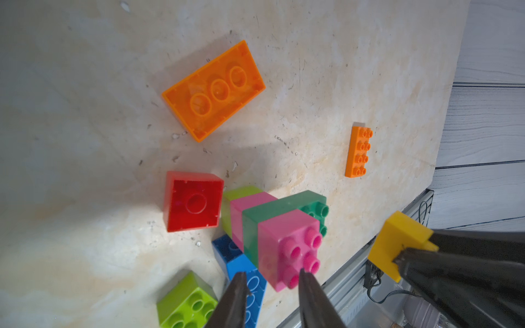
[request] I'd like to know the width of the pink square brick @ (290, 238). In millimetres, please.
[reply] 32 millimetres
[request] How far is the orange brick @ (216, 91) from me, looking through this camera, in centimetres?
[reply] 11.9 centimetres
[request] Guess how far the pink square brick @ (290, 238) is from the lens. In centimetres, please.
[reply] 9.1 centimetres
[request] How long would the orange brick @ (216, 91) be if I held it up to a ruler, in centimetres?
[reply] 6.2 centimetres
